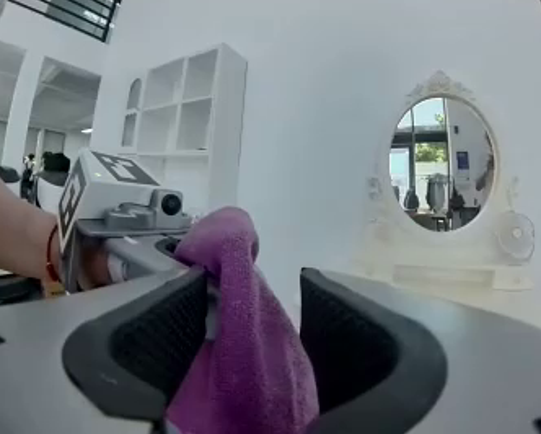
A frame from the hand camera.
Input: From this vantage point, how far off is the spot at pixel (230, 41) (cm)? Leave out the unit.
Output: 135.6
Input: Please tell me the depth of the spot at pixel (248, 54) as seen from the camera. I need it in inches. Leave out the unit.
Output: 51.1
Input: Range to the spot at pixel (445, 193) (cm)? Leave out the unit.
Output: 93.5
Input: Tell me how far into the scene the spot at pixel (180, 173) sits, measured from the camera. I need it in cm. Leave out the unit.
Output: 140.7
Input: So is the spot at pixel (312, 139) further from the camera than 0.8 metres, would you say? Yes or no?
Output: Yes.
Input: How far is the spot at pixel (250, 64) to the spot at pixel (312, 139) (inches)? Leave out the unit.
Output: 25.5
